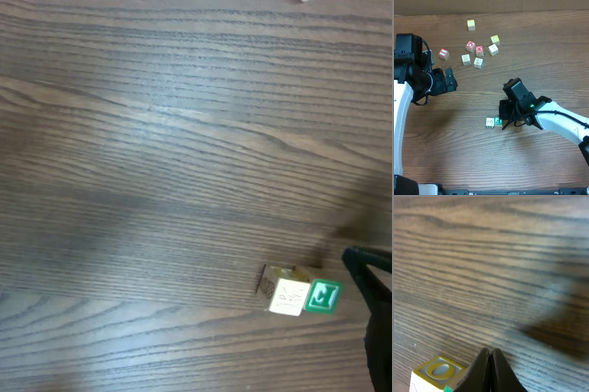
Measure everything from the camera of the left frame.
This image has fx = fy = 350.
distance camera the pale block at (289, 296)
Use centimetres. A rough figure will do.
approx. 30 cm
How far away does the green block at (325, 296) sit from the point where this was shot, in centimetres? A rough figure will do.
approx. 31 cm
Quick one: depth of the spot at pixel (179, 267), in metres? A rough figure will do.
approx. 0.30 m
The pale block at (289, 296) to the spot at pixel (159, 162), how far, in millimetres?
approx. 155 mm
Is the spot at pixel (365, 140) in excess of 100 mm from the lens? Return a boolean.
true
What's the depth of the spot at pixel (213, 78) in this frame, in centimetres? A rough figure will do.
approx. 27 cm
